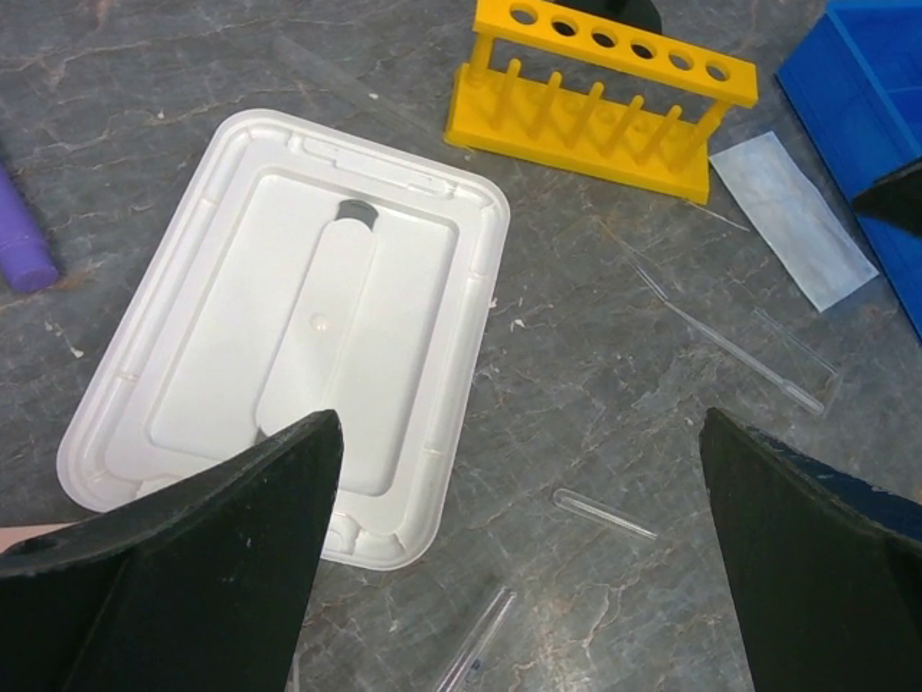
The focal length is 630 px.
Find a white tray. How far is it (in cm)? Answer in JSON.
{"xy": [309, 310], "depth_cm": 42.5}
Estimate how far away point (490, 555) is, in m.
0.402
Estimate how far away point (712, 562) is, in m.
0.439
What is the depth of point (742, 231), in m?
0.558
